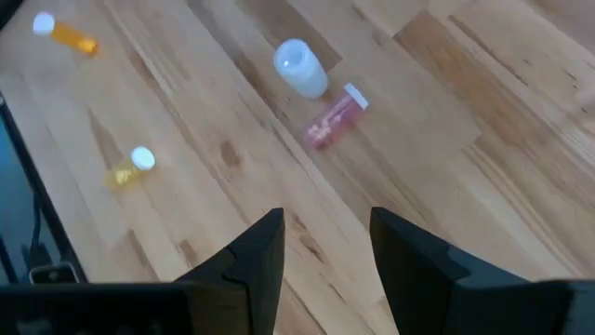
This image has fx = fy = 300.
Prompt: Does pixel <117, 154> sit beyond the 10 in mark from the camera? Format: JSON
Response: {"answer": true}

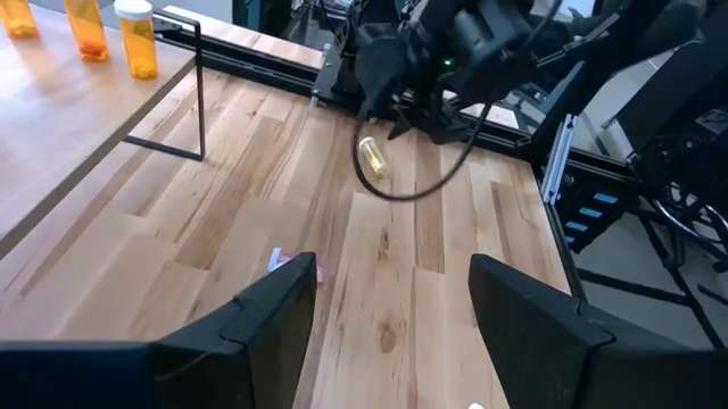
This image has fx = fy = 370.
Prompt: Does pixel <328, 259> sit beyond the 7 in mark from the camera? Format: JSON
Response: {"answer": true}

